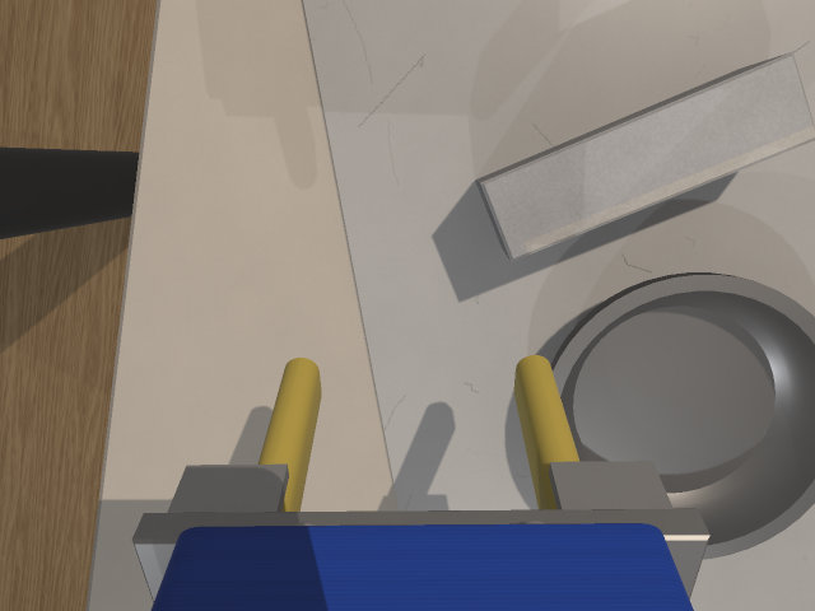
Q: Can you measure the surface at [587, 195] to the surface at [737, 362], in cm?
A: 7.7
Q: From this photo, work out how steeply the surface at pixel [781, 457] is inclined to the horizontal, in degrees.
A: 54
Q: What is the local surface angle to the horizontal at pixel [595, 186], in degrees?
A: 0
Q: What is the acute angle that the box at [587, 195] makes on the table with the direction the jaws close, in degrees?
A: 22
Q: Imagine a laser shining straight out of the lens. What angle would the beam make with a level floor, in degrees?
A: 77
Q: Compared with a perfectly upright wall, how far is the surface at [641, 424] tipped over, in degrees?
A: 90
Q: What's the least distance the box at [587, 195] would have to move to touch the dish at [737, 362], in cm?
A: 2.1
